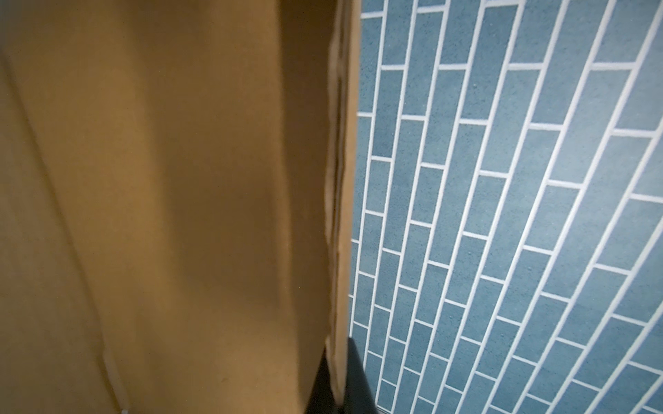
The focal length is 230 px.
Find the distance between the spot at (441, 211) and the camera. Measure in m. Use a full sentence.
The distance from the camera to the spot at (441, 211) is 0.382 m.
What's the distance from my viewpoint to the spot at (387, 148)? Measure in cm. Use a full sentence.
Relative to the camera, the spot at (387, 148) sits at a depth of 38.7 cm.
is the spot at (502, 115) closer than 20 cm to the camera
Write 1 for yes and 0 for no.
0
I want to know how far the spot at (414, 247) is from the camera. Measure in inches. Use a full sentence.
Along the camera's viewing axis, the spot at (414, 247) is 16.5 in out.
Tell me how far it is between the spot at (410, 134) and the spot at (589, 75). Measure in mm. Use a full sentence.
Measured in 3D, the distance from the spot at (410, 134) to the spot at (589, 75) is 204 mm.
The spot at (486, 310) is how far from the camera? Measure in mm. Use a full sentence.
The range from the camera to the spot at (486, 310) is 400 mm.
